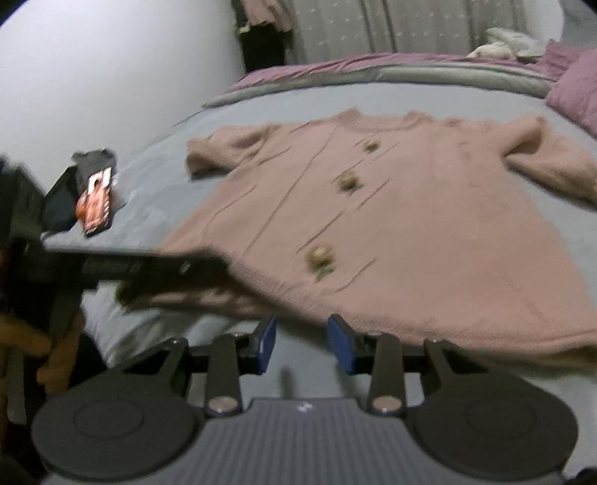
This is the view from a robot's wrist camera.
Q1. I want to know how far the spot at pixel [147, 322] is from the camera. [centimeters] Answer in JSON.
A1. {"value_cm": 24.0}

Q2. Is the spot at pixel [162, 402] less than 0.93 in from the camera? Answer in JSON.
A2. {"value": false}

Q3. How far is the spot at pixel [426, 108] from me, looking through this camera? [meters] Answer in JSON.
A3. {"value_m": 0.578}

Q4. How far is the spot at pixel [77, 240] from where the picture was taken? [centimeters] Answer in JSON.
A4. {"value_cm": 47.4}

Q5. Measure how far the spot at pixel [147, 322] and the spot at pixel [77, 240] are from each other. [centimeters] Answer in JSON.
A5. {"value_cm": 44.1}

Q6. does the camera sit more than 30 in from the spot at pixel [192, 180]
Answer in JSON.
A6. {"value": false}

